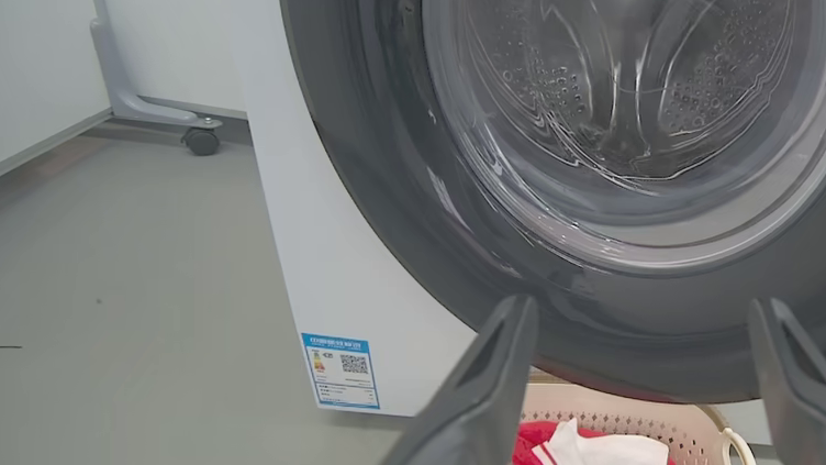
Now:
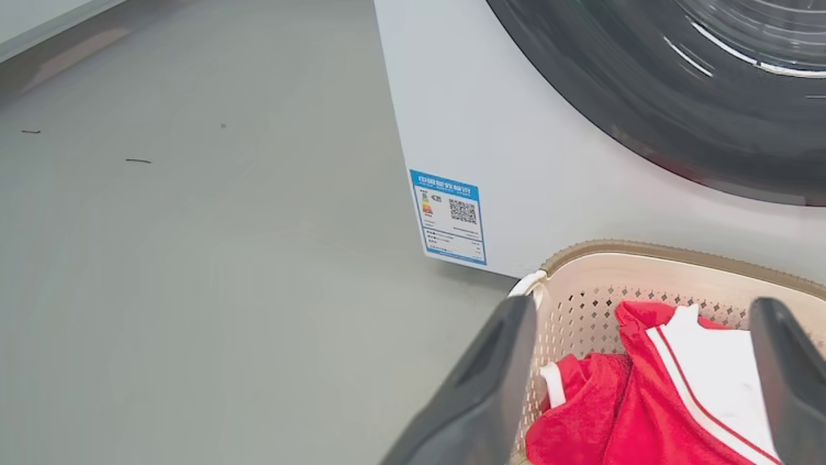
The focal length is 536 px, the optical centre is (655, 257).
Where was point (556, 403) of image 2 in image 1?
out of view
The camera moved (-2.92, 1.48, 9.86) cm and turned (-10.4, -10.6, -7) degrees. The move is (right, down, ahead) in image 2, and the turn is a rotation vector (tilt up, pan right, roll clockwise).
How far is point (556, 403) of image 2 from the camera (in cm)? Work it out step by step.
Match in image 1: out of view, so can't triangulate
Depth ≈ 37.6 cm
